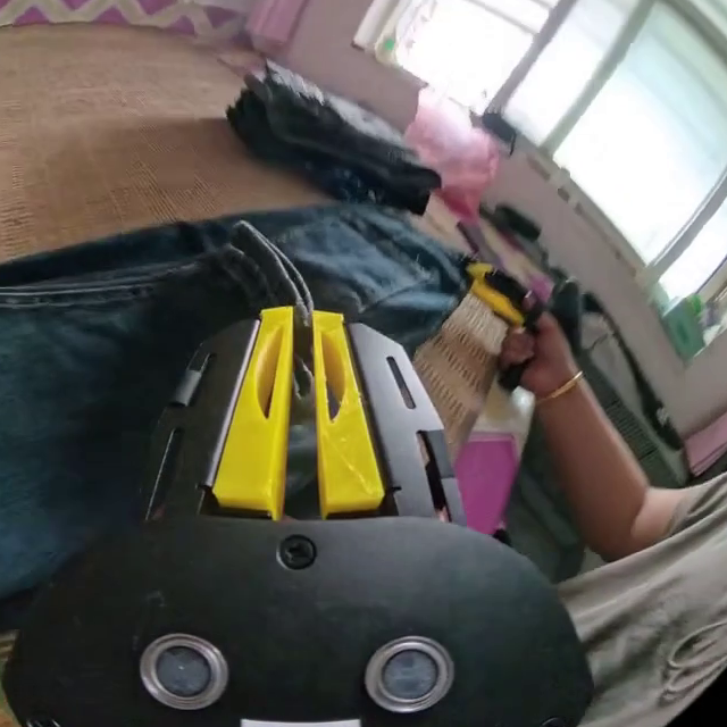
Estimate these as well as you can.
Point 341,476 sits 7 cm from the camera.
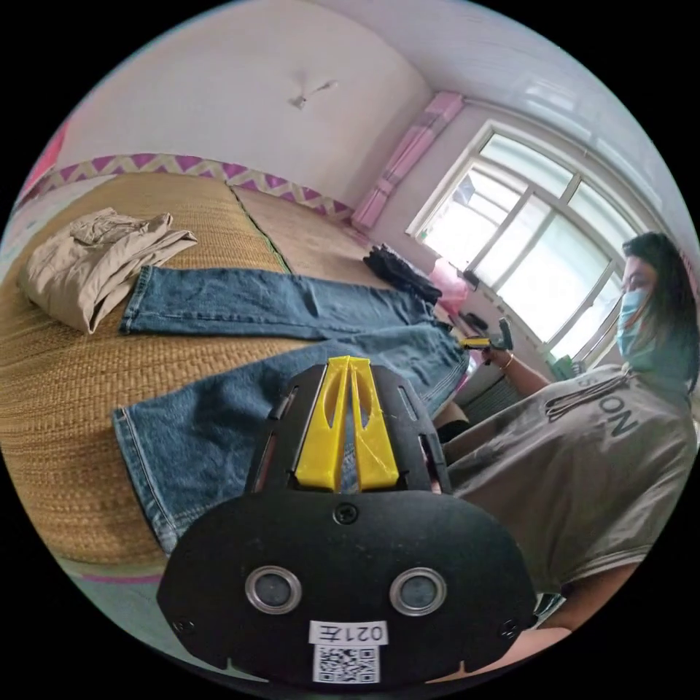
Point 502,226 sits 159 cm from the camera.
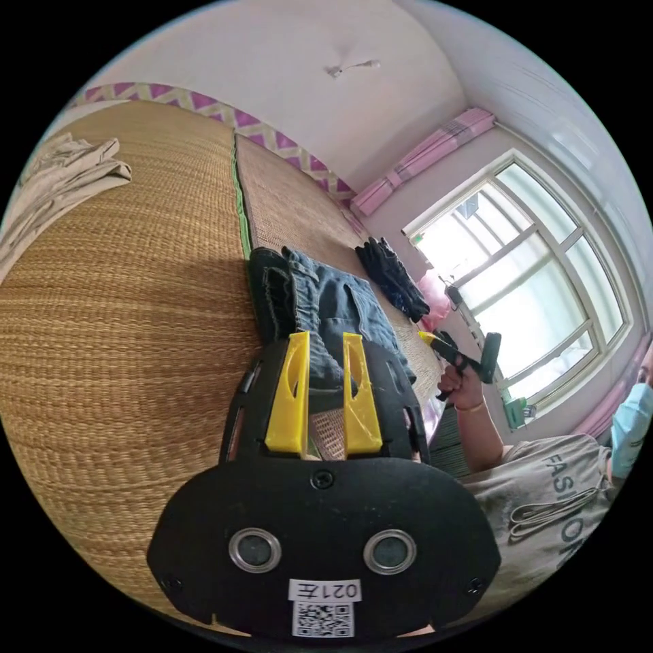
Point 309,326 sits 25 cm from the camera.
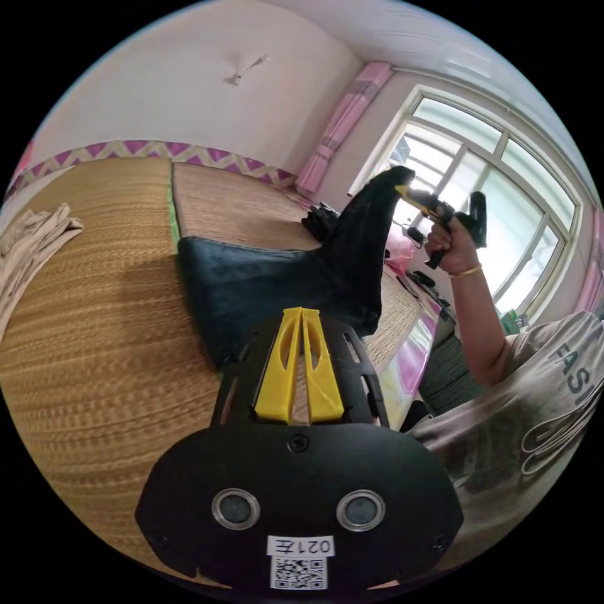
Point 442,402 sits 118 cm from the camera.
